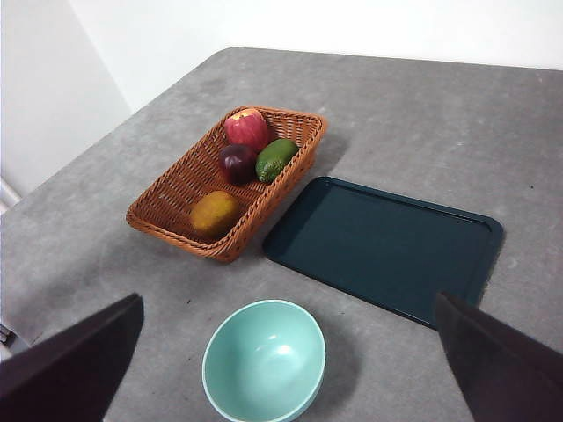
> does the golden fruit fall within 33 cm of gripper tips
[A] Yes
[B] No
B
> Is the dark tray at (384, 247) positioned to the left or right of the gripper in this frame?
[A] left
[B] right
B
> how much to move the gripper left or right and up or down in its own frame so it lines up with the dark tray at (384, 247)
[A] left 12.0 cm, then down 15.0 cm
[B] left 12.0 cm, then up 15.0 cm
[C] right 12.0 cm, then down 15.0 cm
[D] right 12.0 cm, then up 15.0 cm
C
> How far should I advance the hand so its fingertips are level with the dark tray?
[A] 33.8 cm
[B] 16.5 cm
A
